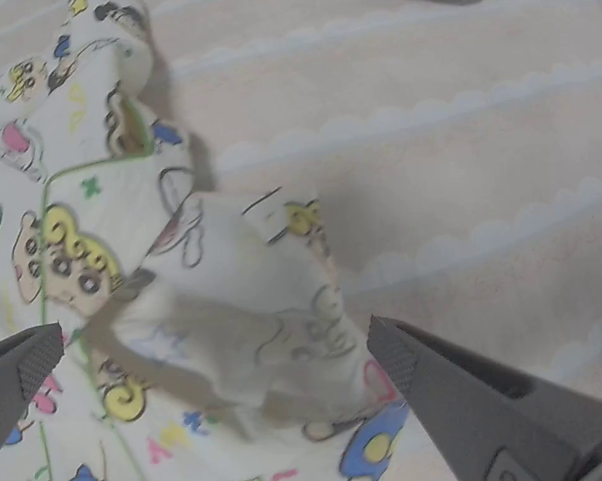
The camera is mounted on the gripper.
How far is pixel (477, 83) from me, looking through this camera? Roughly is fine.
19 centimetres
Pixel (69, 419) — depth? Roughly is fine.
14 centimetres
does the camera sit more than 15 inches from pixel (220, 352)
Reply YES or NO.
NO
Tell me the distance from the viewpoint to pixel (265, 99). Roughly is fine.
18 centimetres
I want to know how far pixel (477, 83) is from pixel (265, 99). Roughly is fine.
14 centimetres
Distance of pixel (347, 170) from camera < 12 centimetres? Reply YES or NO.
NO
